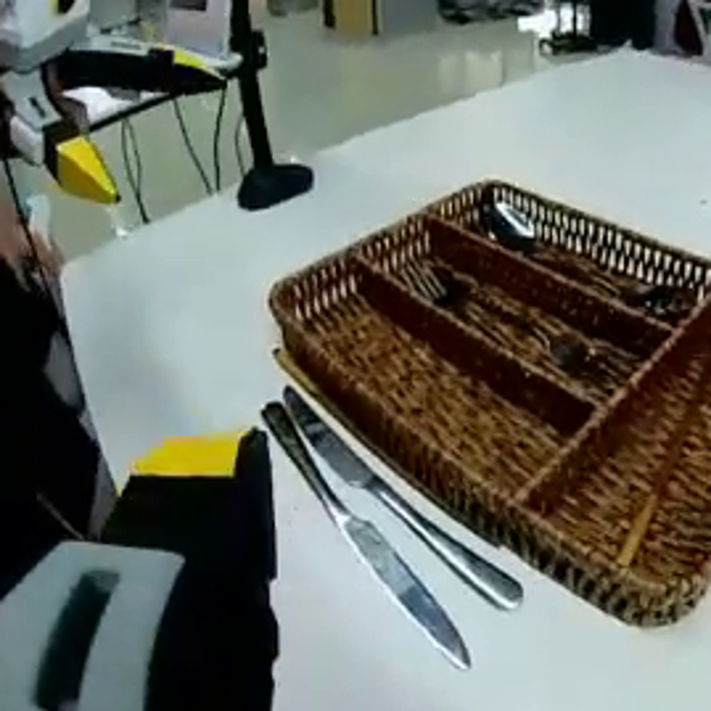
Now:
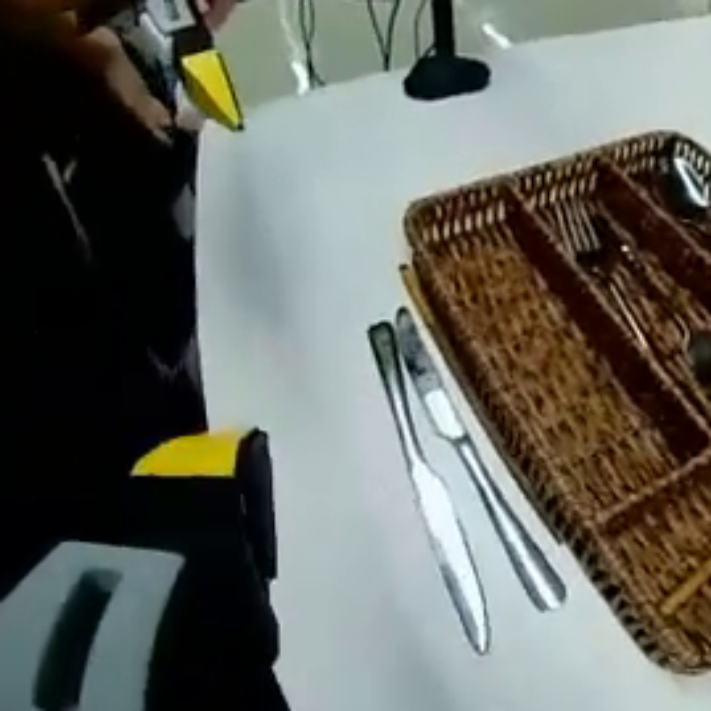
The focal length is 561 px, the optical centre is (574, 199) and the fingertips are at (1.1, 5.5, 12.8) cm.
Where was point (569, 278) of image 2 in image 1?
[430, 316]
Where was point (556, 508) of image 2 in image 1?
[481, 510]
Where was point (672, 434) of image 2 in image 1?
[561, 422]
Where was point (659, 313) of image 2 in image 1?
[517, 331]
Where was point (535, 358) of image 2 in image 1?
[418, 397]
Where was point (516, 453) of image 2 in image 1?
[428, 479]
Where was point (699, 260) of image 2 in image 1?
[540, 276]
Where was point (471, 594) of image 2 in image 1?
[435, 617]
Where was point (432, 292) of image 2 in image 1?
[308, 361]
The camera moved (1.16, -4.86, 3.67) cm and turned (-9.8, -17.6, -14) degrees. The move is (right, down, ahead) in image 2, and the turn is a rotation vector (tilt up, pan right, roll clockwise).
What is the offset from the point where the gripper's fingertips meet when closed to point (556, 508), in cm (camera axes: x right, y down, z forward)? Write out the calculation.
In image 1: (481, 510)
Lens distortion: large, but it has little effect on this depth
Corrected for the turn = (481, 510) rotated by (9.8, 17.6, 14) degrees = (599, 382)
Parallax in y = 382 − 508 = -126 px
Pixels from centre = 382 − 199 = 183 px
Depth = (focal length × move down − pixels from centre × move ahead) / parallax = (561 × (-4.86) − 183 × 3.67) / (-126) = (-2726.46 − 671.61) / (-126) = -3398.07 / (-126) = 27.0 cm
Right of the camera ≈ -1.0 cm
Down from the camera ≈ 16.8 cm
From the fingertips = (right, down, depth) − fingertips = (-1.0, 16.8, 27.0) − (1.1, 5.5, 12.8) = (-2.1, 11.3, 14.2) cm
Between the fingers? no
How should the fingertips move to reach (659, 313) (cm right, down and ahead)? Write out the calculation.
In image 1: (517, 331)
Lens distortion: small
Corrected for the turn = (517, 331) rotated by (9.8, 17.6, 14) degrees = (671, 237)
Parallax in y = 237 − 313 = -76 px
Pixels from centre = 237 − 199 = 38 px
Depth = (focal length × move down − pixels from centre × move ahead) / parallax = (561 × (-4.86) − 38 × 3.67) / (-76) = (-2726.46 − 139.46) / (-76) = -2865.92 / (-76) = 37.7 cm
Right of the camera ≈ 5.9 cm
Down from the camera ≈ 7.8 cm
From the fingertips = (right, down, depth) − fingertips = (5.9, 7.8, 37.7) − (1.1, 5.5, 12.8) = (4.8, 2.3, 24.9) cm
Between the fingers? no
